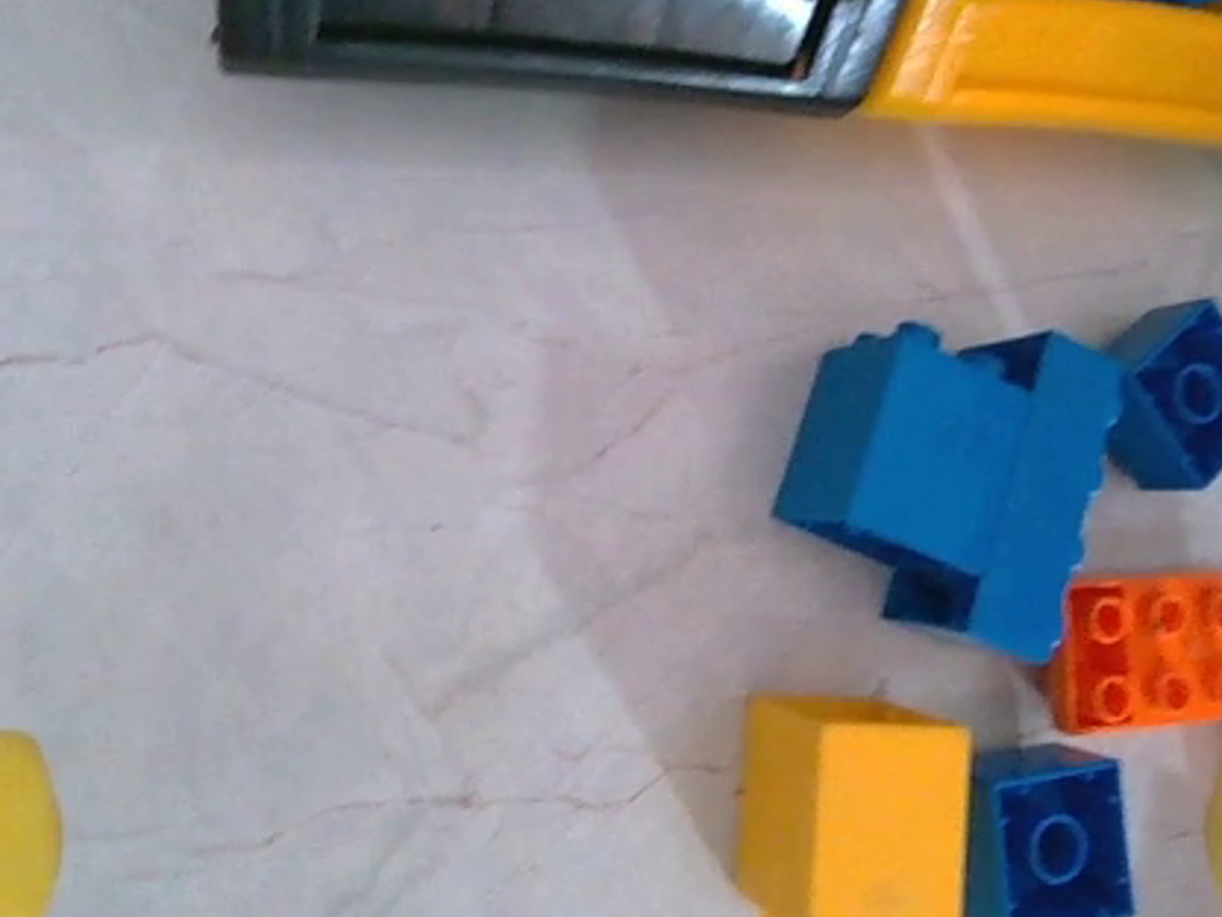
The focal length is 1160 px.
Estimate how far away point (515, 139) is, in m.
0.234
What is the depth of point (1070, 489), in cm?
23.0
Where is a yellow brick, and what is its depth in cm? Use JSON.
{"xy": [856, 818], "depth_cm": 20.5}
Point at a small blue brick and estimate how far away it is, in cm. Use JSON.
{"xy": [1053, 844], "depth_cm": 23.4}
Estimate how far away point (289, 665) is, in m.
0.208
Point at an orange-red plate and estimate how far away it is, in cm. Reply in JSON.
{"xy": [1173, 648], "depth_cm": 24.8}
